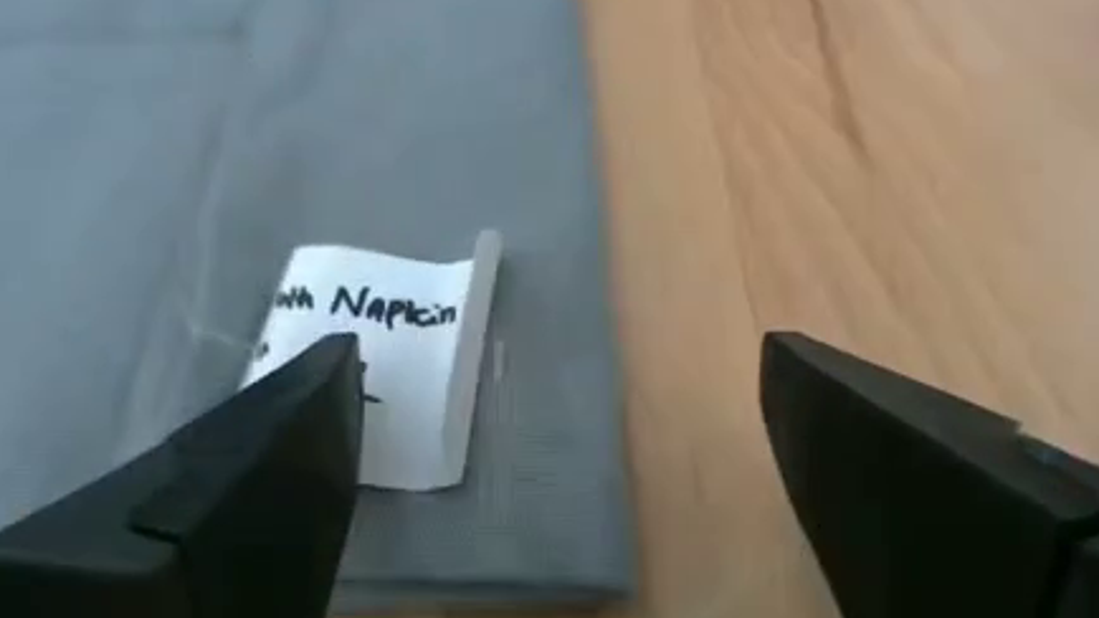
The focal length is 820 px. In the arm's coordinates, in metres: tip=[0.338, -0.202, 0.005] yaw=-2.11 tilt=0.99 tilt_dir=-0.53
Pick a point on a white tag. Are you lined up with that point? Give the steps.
White tag: pixel (411, 305)
Where the gripper would land if lowered vertically: (551, 440)
Gap right in the image ≈ -0.022 m
Gap up in the image ≈ 0.022 m
Image right, in the arm's axes = (cos(yaw), sin(yaw)) = (cos(-2.11), sin(-2.11)) = (-0.513, -0.858)
Image up, in the arm's axes = (-sin(yaw), cos(yaw)) = (0.858, -0.513)
Move = gap right × image right + gap up × image up = -0.022 × (-0.513, -0.858) + 0.022 × (0.858, -0.513) = (0.030, 0.008) m
New position = tip + move = (0.338, -0.202) + (0.030, 0.008) = (0.368, -0.194) m
Length of the move = √(0.030² + 0.008²) = 0.031 m
Lined up (within 0.02 m)? 0.031 ≥ 0.02, so no
